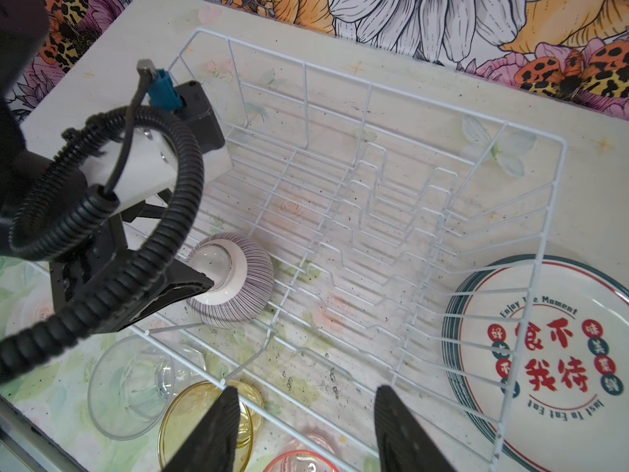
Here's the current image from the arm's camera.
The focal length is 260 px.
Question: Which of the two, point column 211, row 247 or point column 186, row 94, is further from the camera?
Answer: Point column 211, row 247 is further away.

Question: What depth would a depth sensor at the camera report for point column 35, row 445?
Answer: Around 297 mm.

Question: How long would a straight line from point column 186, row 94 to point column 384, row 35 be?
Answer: roughly 453 mm

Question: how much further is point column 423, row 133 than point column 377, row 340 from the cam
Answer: 100 mm.

